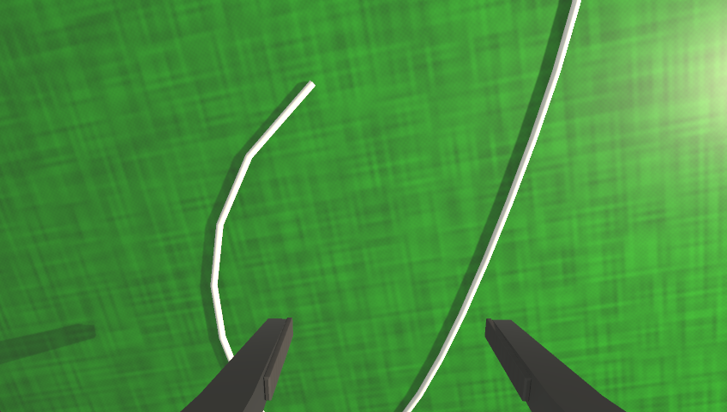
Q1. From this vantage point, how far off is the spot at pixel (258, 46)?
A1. 7.9 inches

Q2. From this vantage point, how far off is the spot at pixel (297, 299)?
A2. 9.2 inches

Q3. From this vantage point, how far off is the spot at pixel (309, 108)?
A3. 8.2 inches

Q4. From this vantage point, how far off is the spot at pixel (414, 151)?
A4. 8.3 inches

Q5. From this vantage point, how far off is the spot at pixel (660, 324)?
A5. 8.9 inches

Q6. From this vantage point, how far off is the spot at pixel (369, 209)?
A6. 8.6 inches

